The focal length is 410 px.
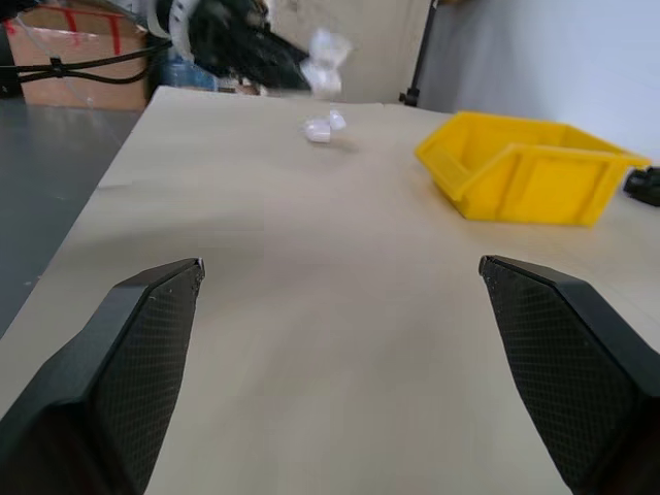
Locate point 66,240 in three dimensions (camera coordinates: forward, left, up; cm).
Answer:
(28.2, 18.0, 0.4)

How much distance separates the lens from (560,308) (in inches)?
2.80

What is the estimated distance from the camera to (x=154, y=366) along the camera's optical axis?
0.235 feet

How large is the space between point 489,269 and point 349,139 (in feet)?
1.652

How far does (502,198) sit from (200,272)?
356mm

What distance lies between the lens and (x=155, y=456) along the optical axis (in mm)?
71

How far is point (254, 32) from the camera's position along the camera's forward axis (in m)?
0.296

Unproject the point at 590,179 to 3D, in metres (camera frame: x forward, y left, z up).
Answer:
(0.396, -0.260, 0.065)

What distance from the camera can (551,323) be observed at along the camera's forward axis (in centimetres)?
7.3

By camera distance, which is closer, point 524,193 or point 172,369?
point 172,369

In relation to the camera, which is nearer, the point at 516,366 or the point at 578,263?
the point at 516,366

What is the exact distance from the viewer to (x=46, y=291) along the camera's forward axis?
0.235 meters

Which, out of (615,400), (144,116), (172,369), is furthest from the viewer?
(144,116)

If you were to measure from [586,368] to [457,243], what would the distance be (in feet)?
0.983

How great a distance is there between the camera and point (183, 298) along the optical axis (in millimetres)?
89

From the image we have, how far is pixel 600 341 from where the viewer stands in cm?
6.2

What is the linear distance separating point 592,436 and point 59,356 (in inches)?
3.22

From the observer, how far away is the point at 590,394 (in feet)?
0.207

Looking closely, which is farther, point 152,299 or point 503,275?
point 503,275

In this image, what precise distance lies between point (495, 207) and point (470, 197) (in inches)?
1.23

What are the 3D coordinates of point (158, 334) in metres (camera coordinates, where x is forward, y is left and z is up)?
(0.074, 0.030, -0.016)

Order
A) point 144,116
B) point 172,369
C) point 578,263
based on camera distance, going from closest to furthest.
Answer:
point 172,369 → point 578,263 → point 144,116

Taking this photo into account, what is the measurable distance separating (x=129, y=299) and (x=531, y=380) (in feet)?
0.252
